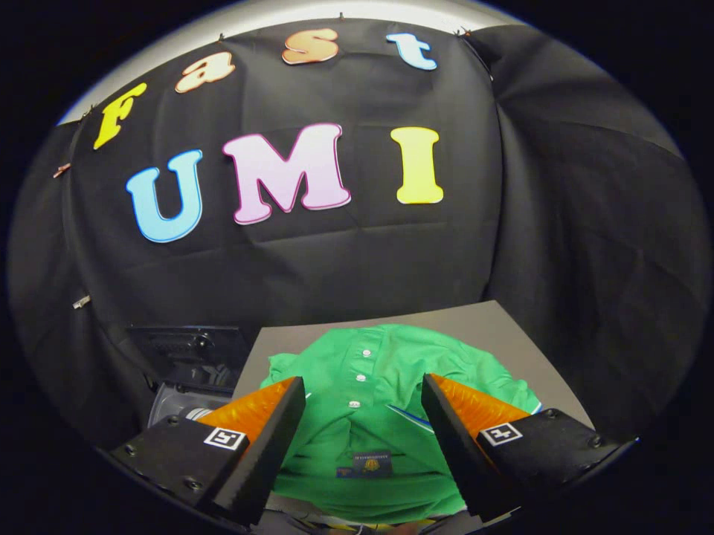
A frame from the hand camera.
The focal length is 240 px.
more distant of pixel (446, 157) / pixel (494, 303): pixel (446, 157)
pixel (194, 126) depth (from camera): 20.2 inches
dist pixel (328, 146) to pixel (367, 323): 23.4 inches
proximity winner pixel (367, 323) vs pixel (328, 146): pixel (367, 323)
